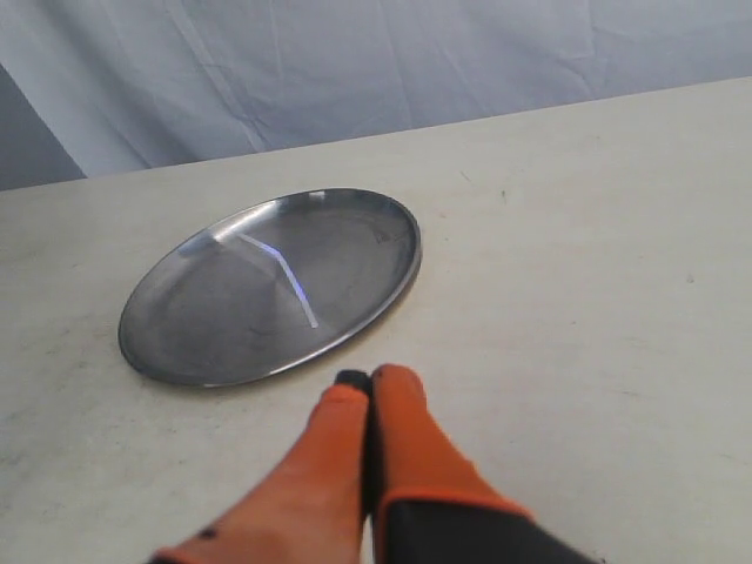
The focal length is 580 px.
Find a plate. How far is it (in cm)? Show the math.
Location: (201, 335)
Edges: (124, 354), (416, 222)
Size in pixels = sqrt((416 - 124)**2 + (354 - 222)**2) = 320 px
Real size ~ 25.5 cm
Depth = focal length * real size / size in pixels = 580 * 25.5 / 320 = 46.2 cm
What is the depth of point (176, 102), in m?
0.933
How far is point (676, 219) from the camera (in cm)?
41.8
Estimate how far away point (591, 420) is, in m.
0.306
